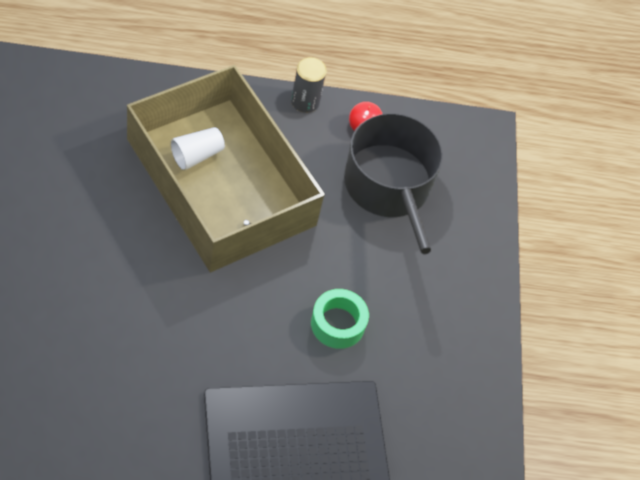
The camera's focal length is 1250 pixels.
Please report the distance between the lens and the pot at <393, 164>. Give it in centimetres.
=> It's 278 cm away.
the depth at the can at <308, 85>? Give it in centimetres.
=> Approximately 274 cm.
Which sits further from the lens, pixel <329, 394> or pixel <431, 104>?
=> Pixel <431, 104>, it's more distant.
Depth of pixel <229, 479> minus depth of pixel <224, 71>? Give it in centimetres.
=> Just about -38 cm.
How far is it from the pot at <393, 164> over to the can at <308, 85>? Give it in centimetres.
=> About 26 cm apart.
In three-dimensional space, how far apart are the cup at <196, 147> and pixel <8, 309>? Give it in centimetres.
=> Roughly 52 cm.
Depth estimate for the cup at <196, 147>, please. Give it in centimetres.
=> It's 265 cm away.
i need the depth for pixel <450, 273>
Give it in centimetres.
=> 265 cm.
